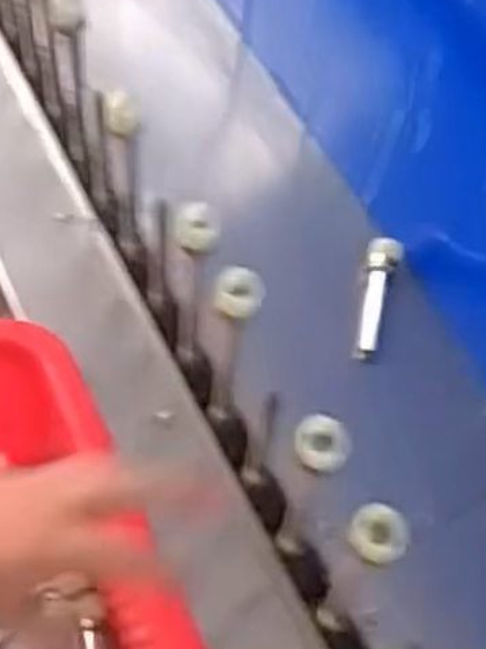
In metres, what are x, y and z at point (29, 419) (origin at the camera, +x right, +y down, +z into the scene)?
(-0.152, 0.066, 0.755)

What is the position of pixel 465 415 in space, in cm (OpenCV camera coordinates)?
(16.3, 6.5, 79.5)

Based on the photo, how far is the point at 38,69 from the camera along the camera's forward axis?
2.708 ft

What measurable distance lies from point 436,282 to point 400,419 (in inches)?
4.98

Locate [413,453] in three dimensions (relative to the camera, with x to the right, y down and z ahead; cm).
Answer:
(12.6, 9.3, 80.2)

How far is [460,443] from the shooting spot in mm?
790

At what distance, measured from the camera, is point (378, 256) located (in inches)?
32.03

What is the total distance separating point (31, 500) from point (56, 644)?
0.956ft

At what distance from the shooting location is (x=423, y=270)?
2.850 ft

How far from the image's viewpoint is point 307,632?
2.315 ft

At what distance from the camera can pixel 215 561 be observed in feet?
2.74

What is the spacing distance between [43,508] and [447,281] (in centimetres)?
46.1

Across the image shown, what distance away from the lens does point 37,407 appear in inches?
29.69

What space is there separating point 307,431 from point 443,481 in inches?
9.99

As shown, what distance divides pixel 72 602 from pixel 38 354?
0.17 metres

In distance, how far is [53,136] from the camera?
2.785 feet

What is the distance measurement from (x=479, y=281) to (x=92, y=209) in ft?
1.04

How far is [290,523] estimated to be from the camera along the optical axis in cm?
69.1
